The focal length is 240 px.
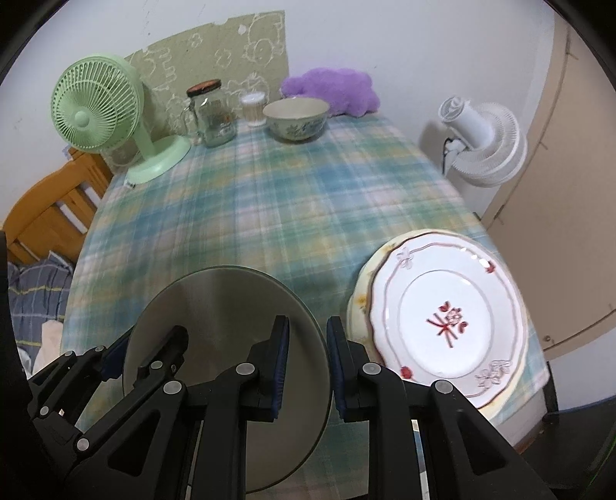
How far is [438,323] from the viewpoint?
20.0cm

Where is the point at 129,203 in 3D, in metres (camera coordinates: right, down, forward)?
(-0.354, -0.119, 0.366)

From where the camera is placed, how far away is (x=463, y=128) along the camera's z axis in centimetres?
44.1

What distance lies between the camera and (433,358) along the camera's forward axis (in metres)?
0.183

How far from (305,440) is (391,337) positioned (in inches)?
4.70

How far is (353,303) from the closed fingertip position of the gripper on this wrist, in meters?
0.084

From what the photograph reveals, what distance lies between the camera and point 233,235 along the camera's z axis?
0.300m

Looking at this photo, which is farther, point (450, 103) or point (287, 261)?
point (450, 103)

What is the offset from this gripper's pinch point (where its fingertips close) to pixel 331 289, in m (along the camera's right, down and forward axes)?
(0.026, -0.008, 0.123)

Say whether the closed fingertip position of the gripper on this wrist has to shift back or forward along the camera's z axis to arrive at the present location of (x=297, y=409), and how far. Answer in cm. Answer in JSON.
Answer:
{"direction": "back", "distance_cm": 2.6}

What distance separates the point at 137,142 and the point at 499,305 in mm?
677

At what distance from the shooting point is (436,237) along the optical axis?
22.0 centimetres

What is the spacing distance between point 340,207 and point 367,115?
0.344 m

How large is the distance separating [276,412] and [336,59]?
65.6 cm

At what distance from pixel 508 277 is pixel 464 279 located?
0.186 ft

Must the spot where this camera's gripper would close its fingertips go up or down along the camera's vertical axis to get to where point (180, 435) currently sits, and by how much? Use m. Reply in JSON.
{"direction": "down", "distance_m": 0.016}

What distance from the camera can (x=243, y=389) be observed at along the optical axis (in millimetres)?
69

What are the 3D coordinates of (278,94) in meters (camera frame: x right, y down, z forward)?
(-0.070, -0.419, 0.478)

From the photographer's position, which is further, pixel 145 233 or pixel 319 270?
pixel 145 233

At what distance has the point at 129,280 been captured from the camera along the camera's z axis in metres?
0.270

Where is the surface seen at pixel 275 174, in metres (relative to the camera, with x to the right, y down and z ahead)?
(-0.049, -0.143, 0.364)

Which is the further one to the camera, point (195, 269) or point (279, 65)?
point (279, 65)

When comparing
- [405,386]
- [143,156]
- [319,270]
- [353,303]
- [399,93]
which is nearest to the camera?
[405,386]

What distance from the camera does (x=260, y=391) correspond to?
7.0 cm

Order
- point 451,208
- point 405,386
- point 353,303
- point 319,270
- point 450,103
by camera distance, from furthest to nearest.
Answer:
point 450,103, point 451,208, point 319,270, point 353,303, point 405,386

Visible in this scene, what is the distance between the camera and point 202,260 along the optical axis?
0.282 m

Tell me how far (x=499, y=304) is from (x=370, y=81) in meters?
0.549
